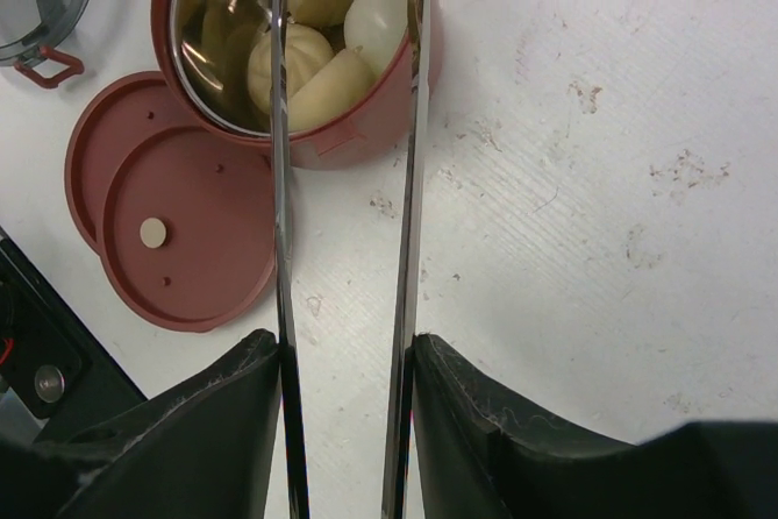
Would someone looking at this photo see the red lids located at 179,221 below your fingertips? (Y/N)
N.
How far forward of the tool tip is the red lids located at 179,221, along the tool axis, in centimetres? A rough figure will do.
Close to 18 centimetres.
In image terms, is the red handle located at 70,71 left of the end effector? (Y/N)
Y
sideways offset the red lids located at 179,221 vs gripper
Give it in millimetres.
That's 120 millimetres left.
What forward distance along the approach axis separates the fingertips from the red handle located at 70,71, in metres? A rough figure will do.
Approximately 0.28 metres.
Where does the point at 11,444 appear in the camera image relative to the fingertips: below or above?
The point at 11,444 appears below the fingertips in the camera image.
